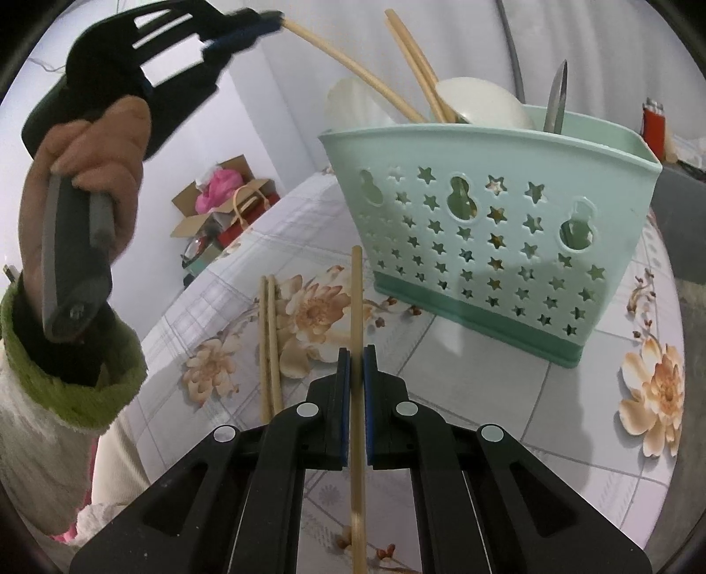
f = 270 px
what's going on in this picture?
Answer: a black gripper holds a wooden stick over a table beside a mint-green utensil basket, while a hand on the left holds another gripper-like tool up to a stick in the basket.
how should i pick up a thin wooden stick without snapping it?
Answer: grip it gently near the middle and lift it straight without bending it.
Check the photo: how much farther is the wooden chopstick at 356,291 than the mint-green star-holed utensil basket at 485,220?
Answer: 1.7 in
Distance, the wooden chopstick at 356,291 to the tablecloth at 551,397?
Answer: 5.8 in
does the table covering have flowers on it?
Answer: yes, it does
